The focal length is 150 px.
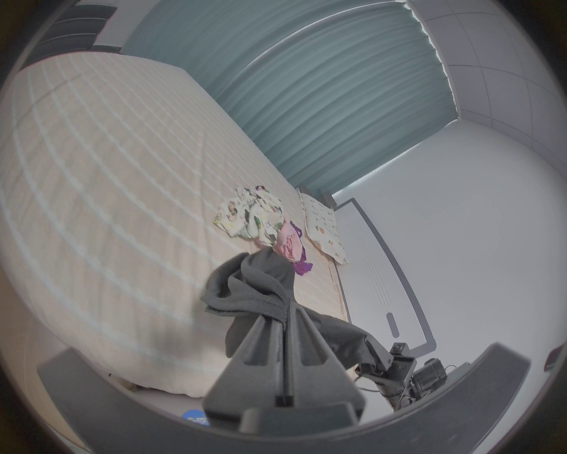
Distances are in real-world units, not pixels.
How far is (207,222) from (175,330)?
27.1cm

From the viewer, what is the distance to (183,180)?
1.246 feet

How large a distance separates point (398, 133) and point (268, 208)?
190.7cm

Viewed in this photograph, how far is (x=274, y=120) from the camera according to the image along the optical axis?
4.453 feet

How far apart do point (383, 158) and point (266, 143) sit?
1395mm

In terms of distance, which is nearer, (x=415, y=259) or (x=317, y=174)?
(x=415, y=259)

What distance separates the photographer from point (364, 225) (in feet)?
4.127

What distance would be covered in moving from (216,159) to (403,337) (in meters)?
1.277

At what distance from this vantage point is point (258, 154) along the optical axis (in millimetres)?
1114

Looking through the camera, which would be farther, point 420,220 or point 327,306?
point 420,220

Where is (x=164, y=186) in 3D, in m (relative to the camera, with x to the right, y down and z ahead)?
(-0.296, -0.102, 0.318)

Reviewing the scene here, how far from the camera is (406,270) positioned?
0.804 meters

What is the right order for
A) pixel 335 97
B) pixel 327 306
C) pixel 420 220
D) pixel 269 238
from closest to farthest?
pixel 269 238, pixel 327 306, pixel 420 220, pixel 335 97

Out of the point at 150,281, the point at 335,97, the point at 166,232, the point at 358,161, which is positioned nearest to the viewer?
the point at 150,281

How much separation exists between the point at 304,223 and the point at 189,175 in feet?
2.746

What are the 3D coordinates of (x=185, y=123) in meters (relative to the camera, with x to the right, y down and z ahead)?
(-0.406, -0.429, 0.496)

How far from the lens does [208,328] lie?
249 millimetres

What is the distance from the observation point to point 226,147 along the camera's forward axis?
2.321 ft

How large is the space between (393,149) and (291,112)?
1.274m

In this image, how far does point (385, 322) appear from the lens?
0.695m

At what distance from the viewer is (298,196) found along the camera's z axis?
144.9cm

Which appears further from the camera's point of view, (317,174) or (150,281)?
(317,174)

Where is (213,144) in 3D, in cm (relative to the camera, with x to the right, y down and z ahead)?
(-31.5, -37.1, 60.7)
